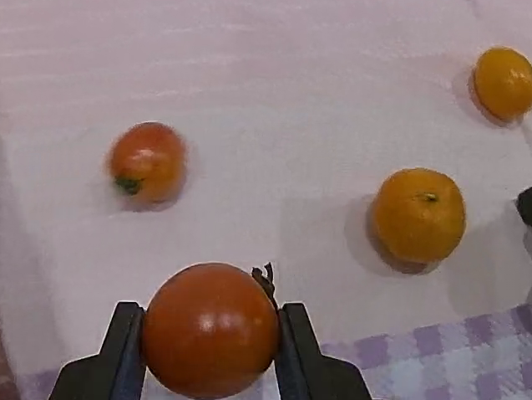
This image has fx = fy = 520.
If motion from the red tomato seen at [212, 325]'s position to the smaller orange seen at [504, 76]'s position continued one more equal step, would it end up to the left or right of the smaller orange seen at [504, 76]? Answer: right
If the red tomato seen at [212, 325] and the smaller orange seen at [504, 76] swapped places, which one would move rightward in the picture, the red tomato seen at [212, 325] or the smaller orange seen at [504, 76]? Answer: the red tomato
Is it correct to say that the smaller orange seen at [504, 76] sits farther from the camera than the red tomato seen at [212, 325]? Answer: yes
